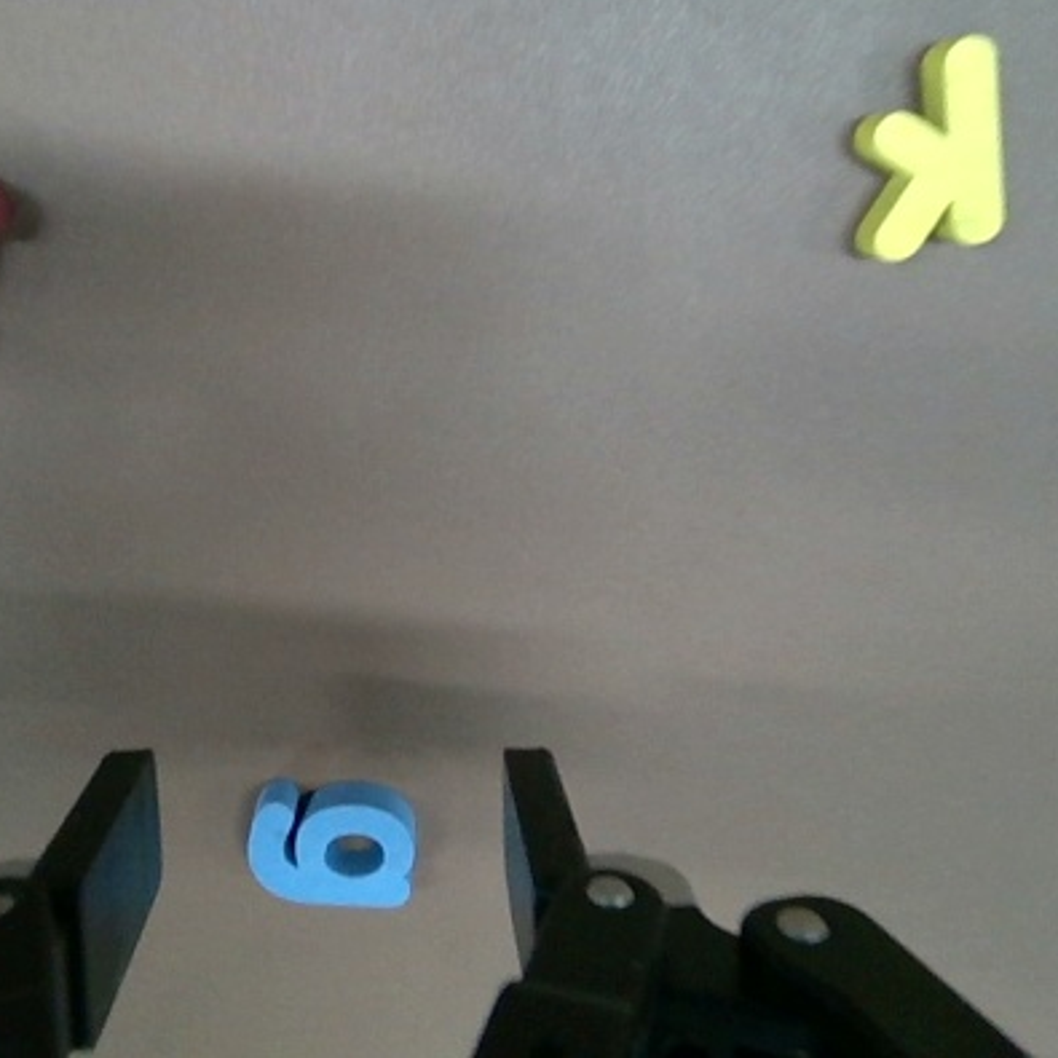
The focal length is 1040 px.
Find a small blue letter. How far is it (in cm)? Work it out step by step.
Pixel: (333, 845)
Edges: (250, 841), (416, 846)
Size in the image = √((416 - 250)² + (846 - 841)²) = 166 px
Actual size ≈ 3.2 cm
Distance from the camera = focal length × actual size / size in the image = 1040 × 3.2 / 166 = 20.0 cm
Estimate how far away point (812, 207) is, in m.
0.176
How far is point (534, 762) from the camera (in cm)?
14.8
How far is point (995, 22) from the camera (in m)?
0.169
